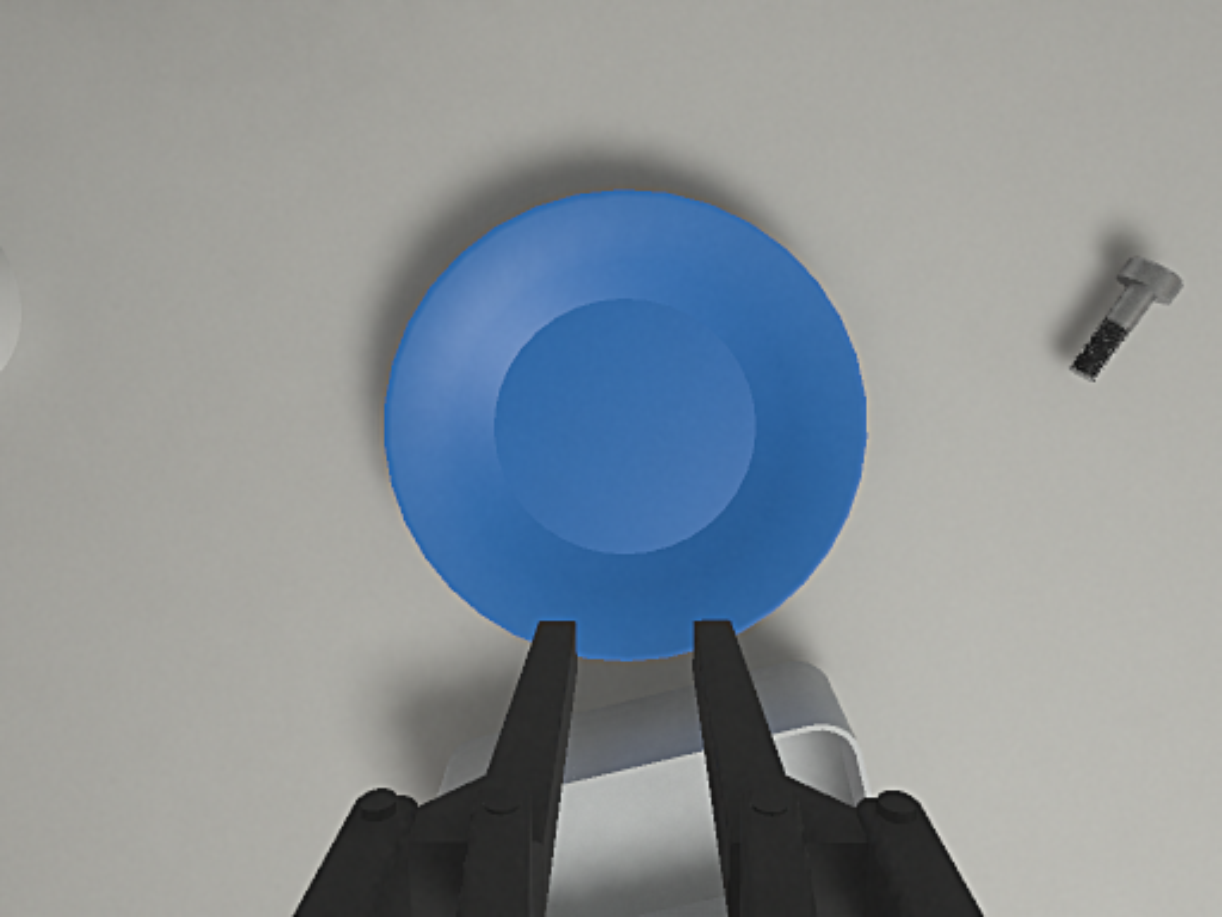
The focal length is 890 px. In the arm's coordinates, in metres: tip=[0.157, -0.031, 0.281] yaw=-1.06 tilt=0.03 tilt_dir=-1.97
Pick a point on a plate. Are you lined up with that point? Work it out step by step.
Plate: at (626, 423)
Where the gripper would land: (624, 410)
Error right in the image: about 0.002 m
Error up in the image: about -0.005 m
Image right, in the arm's axes = (cos(yaw), sin(yaw)) = (cos(-1.06), sin(-1.06)) = (0.489, -0.872)
Image up, in the arm's axes = (-sin(yaw), cos(yaw)) = (0.872, 0.489)
Move = error right * image right + error up * image up = 0.002 * (0.489, -0.872) + (-0.005) * (0.872, 0.489) = (-0.003, -0.004) m
Target = tip + move = (0.157, -0.031) + (-0.003, -0.004) = (0.154, -0.035) m
Distance to move = sqrt((-0.003)^2 + (-0.004)^2) = 0.005 m
Lined up (within 0.02 m)? 0.005 < 0.02, so yes
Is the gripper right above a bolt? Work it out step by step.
Bolt: at (1127, 311)
Where the gripper would land: (624, 410)
Error right in the image: about 0.201 m
Error up in the image: about 0.042 m
Image right, in the arm's axes = (cos(yaw), sin(yaw)) = (cos(-1.06), sin(-1.06)) = (0.489, -0.872)
Image up, in the arm's axes = (-sin(yaw), cos(yaw)) = (0.872, 0.489)
Move = error right * image right + error up * image up = 0.201 * (0.489, -0.872) + 0.042 * (0.872, 0.489) = (0.135, -0.155) m
Target = tip + move = (0.157, -0.031) + (0.135, -0.155) = (0.292, -0.186) m
Distance to move = sqrt(0.135^2 + (-0.155)^2) = 0.206 m
Lined up (within 0.02 m)? 0.206 >= 0.02, so no
